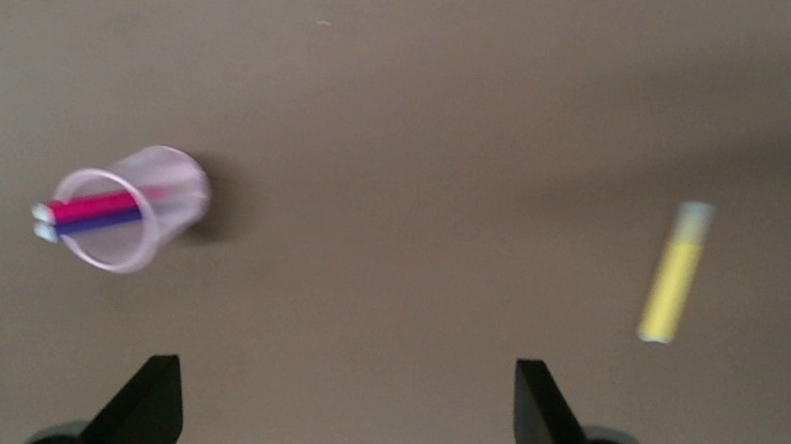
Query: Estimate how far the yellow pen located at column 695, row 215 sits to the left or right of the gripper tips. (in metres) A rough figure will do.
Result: right by 0.27
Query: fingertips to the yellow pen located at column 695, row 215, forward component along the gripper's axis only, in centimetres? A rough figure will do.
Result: 31
